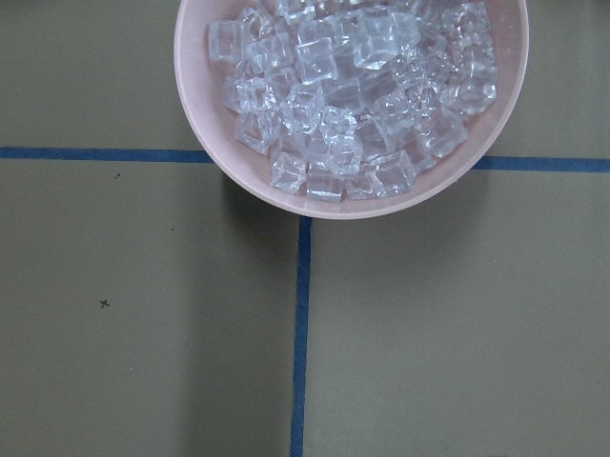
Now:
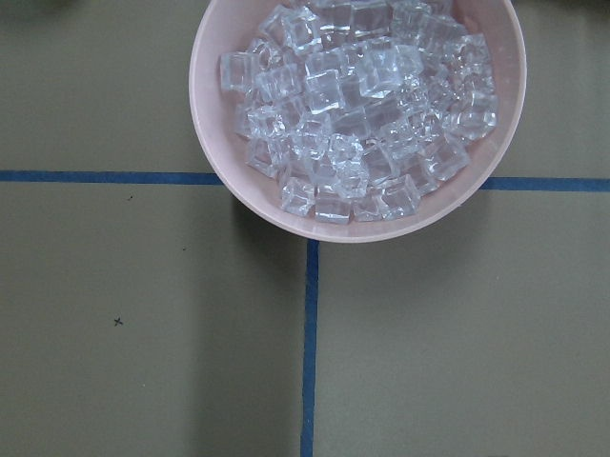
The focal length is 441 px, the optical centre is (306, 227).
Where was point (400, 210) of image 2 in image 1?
[395, 188]
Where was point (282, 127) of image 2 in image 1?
[273, 100]
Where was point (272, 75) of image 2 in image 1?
[262, 45]
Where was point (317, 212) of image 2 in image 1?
[309, 190]
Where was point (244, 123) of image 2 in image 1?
[233, 96]
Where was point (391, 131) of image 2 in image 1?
[386, 104]
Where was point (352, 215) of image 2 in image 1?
[344, 193]
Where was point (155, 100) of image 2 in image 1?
[143, 74]
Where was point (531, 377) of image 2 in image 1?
[528, 363]
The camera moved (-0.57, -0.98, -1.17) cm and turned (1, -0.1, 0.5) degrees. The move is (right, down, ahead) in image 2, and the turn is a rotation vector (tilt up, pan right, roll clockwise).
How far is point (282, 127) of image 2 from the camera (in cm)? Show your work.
Same point in image 1: (273, 100)
Lens distortion: small
Corrected for the turn = (273, 100) rotated by (-1, 0.1, -0.5) degrees = (273, 109)
Disparity in y = 109 - 127 = -18 px
Pixels from centre = 109 - 227 = -118 px
Depth = (focal length * move down - pixels from centre * move ahead) / disparity = (441 * (-0.98) - (-118) * (-1.17)) / (-18) = (-432.18 - 138.06) / (-18) = -570.24 / (-18) = 31.7 cm
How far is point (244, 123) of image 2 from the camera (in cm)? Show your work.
Same point in image 1: (233, 96)
Lens distortion: small
Corrected for the turn = (233, 96) rotated by (-1, 0.1, -0.5) degrees = (233, 105)
Disparity in y = 105 - 123 = -18 px
Pixels from centre = 105 - 227 = -122 px
Depth = (focal length * move down - pixels from centre * move ahead) / disparity = (441 * (-0.98) - (-122) * (-1.17)) / (-18) = (-432.18 - 142.74) / (-18) = -574.92 / (-18) = 31.9 cm
